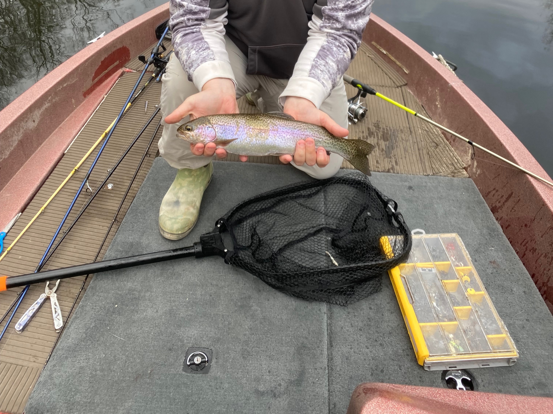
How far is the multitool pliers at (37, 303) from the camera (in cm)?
201.6
